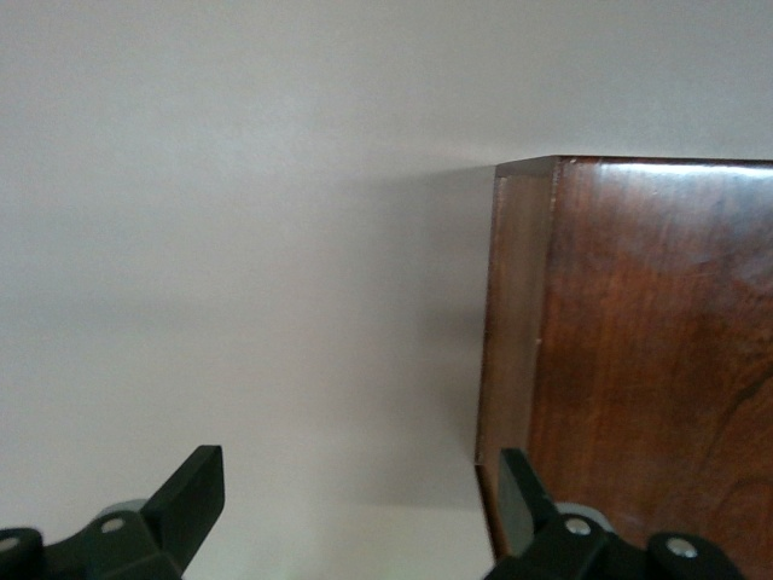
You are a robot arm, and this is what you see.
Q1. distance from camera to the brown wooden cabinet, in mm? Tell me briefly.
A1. 295 mm or so.

